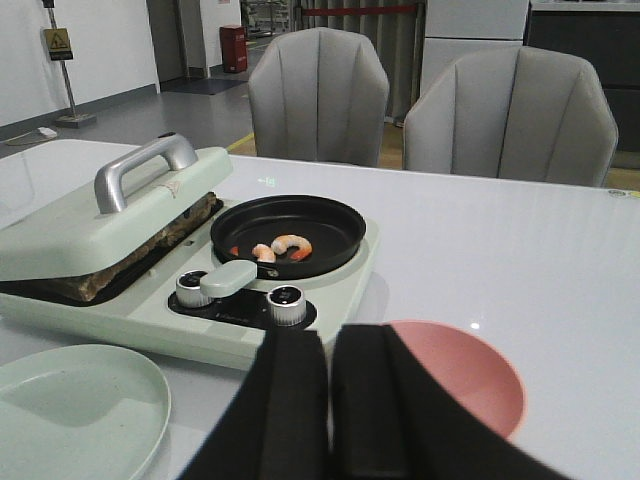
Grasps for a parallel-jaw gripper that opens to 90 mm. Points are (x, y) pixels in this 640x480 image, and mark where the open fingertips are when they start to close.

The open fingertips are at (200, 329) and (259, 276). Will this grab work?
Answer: Yes

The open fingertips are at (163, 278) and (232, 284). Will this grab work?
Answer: No

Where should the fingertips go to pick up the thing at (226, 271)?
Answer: [[198, 294], [271, 301]]

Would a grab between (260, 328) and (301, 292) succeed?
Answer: Yes

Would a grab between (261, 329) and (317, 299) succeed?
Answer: Yes

